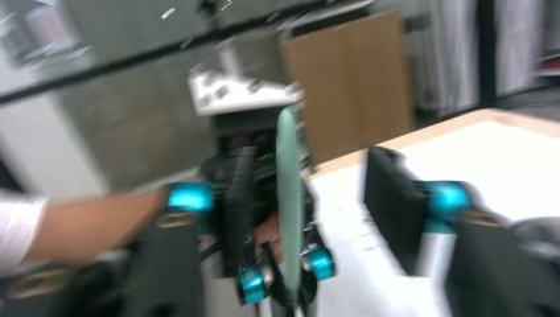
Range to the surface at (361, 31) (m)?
1.59 m

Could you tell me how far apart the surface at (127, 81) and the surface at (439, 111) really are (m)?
2.11 m

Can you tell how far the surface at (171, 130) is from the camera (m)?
2.09 m

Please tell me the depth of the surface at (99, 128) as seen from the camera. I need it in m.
2.02 m

